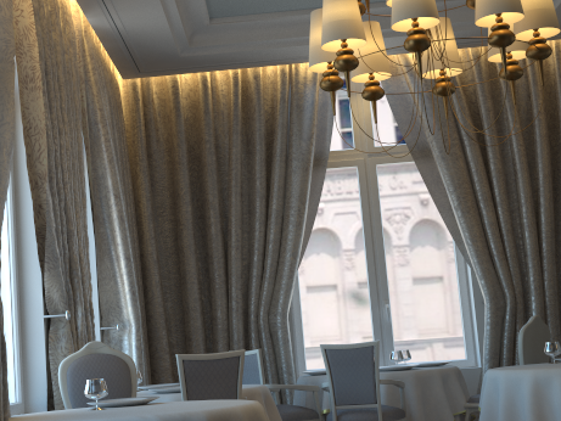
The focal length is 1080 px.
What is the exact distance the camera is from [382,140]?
18.3 m

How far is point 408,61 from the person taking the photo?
11.5 metres

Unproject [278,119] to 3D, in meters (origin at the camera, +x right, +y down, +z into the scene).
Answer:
(-0.03, -0.95, 11.37)

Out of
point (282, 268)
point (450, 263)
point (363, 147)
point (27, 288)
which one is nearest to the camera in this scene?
point (27, 288)

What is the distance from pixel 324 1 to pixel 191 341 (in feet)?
18.2

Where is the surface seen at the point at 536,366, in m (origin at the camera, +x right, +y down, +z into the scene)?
(1.86, 1.14, 8.15)

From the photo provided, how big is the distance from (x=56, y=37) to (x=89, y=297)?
1.98 metres

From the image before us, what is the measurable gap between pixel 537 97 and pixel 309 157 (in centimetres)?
242

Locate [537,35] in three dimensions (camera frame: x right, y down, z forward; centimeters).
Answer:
(146, -100, 631)

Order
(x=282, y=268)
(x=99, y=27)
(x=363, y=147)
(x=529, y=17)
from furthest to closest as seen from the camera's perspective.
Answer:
(x=363, y=147) > (x=282, y=268) > (x=99, y=27) > (x=529, y=17)

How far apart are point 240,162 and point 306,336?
7.16 m

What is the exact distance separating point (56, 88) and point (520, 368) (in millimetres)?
3991

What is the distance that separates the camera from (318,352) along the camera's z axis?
17.9 metres

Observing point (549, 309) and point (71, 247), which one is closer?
point (71, 247)

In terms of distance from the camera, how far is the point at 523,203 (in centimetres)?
1120

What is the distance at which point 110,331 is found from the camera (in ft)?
33.1

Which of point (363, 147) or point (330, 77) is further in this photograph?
point (363, 147)

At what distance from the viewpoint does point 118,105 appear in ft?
35.6

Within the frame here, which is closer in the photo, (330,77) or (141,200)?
(330,77)

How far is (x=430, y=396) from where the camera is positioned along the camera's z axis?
31.2 ft

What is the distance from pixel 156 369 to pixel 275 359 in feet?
3.99

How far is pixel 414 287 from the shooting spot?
59.1ft

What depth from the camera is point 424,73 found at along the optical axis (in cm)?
702
